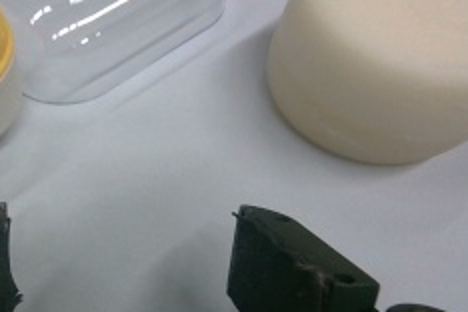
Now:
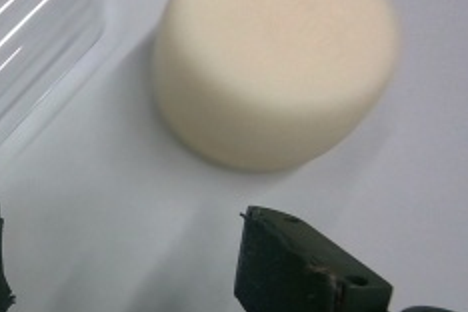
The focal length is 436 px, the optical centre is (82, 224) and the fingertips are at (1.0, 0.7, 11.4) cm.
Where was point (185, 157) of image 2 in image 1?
[288, 139]
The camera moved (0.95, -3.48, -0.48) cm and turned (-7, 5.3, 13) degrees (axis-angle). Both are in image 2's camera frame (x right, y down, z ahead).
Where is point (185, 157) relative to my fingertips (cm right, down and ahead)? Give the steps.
Same point in image 1: (288, 139)
Lens distortion: small
With the camera's turn undone = (288, 139) rotated by (7, -5.3, -13) degrees = (218, 46)
Disparity in y = 46 − 157 = -111 px
Pixels from centre = 46 − 224 = -178 px
Depth = (focal length × move down − pixels from centre × move ahead) / disparity = (436 × (-3.48) − (-178) × (-0.48)) / (-111) = (-1517.28 − 85.44) / (-111) = -1602.72 / (-111) = 14.4 cm
Right of the camera = (x − centre x) × depth / focal length = (185 − 82) × 14.4 / 436 = 3.4 cm
Down from the camera = (y − centre y) × depth / focal length = (157 − 224) × 14.4 / 436 = -2.2 cm
From the fingertips = (right, down, depth) − fingertips = (3.4, -2.2, 14.4) − (1.0, 0.7, 11.4) = (2.4, -2.9, 3.0) cm
Between the fingers? no
